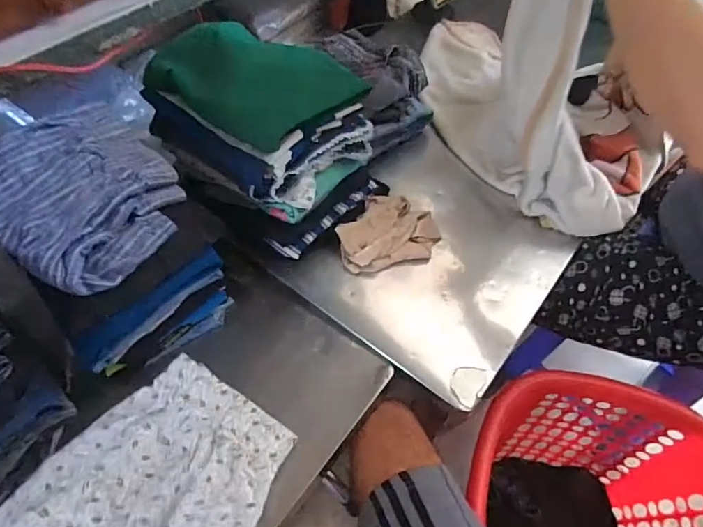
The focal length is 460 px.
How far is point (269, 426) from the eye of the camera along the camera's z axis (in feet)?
1.768

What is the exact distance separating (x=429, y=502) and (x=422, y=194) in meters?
0.515

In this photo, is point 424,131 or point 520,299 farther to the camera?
point 424,131

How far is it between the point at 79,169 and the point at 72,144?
0.161ft

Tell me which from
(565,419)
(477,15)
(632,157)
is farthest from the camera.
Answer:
(477,15)

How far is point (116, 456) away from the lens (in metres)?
0.525

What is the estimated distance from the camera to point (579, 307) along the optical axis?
2.266 feet

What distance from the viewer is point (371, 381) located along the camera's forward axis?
57.5 cm

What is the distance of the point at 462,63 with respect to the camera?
0.944 meters

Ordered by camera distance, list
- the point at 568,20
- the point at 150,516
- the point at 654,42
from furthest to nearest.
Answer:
the point at 568,20
the point at 150,516
the point at 654,42

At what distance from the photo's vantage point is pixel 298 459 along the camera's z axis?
54.4 centimetres

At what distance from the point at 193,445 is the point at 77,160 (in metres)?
0.350

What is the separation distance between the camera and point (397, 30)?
1.065 metres

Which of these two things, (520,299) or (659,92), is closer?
(659,92)

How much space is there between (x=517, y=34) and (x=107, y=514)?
76.7 cm

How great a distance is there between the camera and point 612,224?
67.3 centimetres

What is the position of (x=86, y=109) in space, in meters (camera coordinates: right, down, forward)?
(-0.334, -0.196, 0.594)

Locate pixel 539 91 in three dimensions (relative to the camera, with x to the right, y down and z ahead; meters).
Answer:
(0.256, -0.234, 0.612)

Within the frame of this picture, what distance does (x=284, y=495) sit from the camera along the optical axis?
1.725ft

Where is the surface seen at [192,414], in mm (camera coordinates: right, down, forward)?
(-186, 177, 554)

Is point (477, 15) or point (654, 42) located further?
point (477, 15)

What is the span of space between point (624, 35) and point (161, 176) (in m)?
0.525

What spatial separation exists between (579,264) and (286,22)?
92.7cm
